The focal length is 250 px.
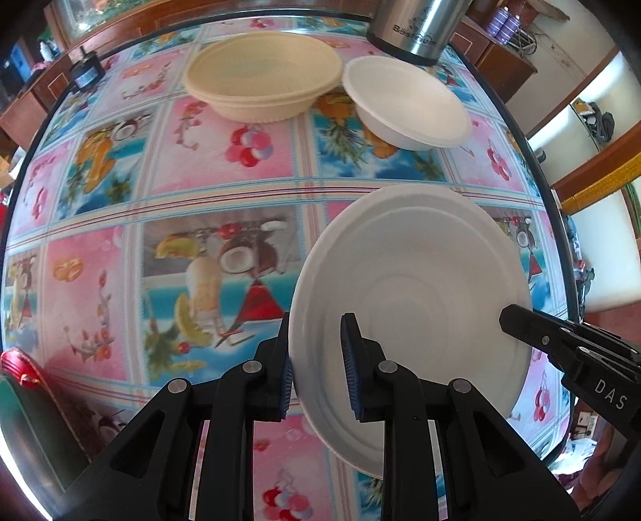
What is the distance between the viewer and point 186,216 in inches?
6.50

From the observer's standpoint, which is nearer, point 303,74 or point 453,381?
point 453,381

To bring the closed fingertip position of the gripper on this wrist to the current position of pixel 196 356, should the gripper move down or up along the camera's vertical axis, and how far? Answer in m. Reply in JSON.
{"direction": "down", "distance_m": 0.029}

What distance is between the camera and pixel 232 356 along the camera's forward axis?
0.15 metres

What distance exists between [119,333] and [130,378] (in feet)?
0.12

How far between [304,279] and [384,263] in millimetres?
64

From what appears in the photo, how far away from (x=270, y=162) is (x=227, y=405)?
0.17m

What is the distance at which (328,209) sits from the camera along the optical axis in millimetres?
180

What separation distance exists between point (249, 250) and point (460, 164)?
225 mm

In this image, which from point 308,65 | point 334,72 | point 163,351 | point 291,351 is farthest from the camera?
point 308,65

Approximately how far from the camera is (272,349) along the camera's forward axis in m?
0.09

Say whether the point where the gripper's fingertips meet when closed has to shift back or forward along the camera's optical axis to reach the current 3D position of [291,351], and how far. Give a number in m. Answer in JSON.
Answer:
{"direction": "back", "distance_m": 0.037}

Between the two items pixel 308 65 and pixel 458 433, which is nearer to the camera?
pixel 458 433

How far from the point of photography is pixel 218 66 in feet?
0.58

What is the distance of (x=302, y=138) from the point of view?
0.636ft

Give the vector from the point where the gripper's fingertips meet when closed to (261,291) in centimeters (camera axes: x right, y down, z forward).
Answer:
(-3.7, -1.5, 3.0)

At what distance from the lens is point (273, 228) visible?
0.561ft

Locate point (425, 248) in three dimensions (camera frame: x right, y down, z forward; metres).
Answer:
(0.067, -0.009, 0.144)

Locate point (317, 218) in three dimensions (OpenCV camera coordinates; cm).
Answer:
(0.0, -3.2, 17.7)

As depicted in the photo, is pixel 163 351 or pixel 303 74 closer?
pixel 163 351

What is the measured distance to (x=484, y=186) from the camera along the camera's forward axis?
0.21m

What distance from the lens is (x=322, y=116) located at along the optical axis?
0.20 meters

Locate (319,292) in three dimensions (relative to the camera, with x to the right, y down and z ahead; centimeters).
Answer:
(0.1, 1.3, 10.7)

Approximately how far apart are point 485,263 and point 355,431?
12.8cm

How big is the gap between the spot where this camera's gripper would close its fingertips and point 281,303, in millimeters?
39

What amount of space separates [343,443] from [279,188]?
16.8 centimetres

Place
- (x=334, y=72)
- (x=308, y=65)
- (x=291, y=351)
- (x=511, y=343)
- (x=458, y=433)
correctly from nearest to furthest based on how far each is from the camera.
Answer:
(x=458, y=433), (x=291, y=351), (x=511, y=343), (x=334, y=72), (x=308, y=65)
